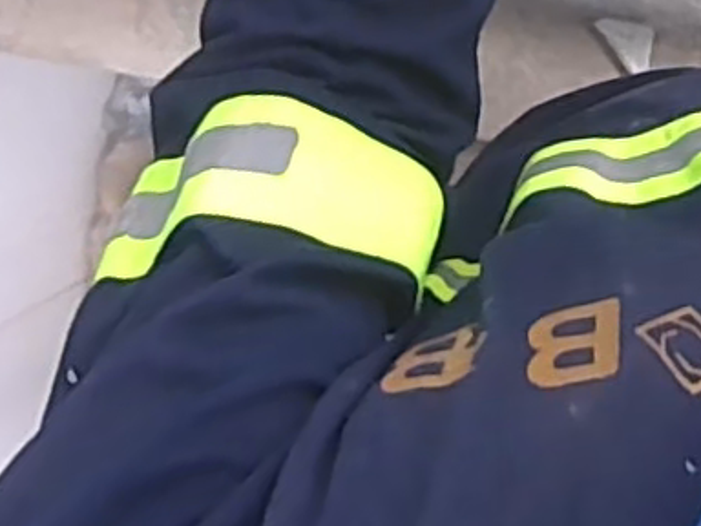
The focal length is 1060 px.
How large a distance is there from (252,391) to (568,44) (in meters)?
0.475

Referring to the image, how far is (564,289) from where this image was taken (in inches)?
10.90

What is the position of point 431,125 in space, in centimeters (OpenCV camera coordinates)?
(3.0, -5.0, 37.7)

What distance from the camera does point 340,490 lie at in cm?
23.4

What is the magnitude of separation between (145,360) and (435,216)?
4.27 inches

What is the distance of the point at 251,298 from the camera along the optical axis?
0.938 feet

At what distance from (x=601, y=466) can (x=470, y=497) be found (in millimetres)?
28

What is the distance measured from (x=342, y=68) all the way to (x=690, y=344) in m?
0.154

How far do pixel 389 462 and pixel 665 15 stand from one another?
1.492ft

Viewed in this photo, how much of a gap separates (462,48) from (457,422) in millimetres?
179

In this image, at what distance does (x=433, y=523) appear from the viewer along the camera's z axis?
0.222m

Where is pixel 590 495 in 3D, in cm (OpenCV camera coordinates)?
(5.0, 4.7, 21.9)

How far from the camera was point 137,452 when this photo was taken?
26.1 centimetres

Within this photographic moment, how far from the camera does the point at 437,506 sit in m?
0.224

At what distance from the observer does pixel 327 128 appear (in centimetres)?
33.5

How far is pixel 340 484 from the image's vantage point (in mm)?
236

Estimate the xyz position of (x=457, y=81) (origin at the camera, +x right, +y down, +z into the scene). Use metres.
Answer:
(0.040, -0.067, 0.383)

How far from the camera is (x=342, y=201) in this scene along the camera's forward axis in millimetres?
322
